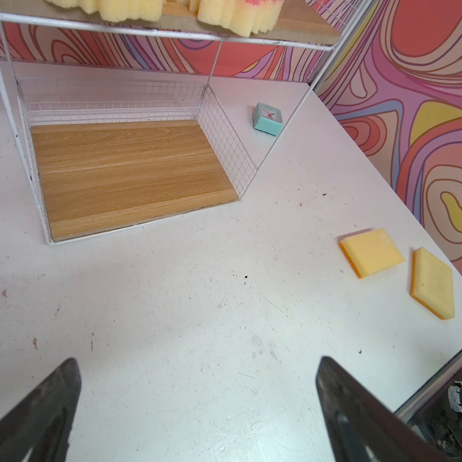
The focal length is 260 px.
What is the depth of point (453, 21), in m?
0.54
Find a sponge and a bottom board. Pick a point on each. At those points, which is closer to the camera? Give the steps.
Sponge: at (432, 294), depth ≈ 46.7 cm
Bottom board: at (124, 174), depth ≈ 39.9 cm
Comparison: 39.9 < 46.7
Answer: bottom board
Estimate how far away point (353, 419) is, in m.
0.07
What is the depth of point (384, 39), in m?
0.66
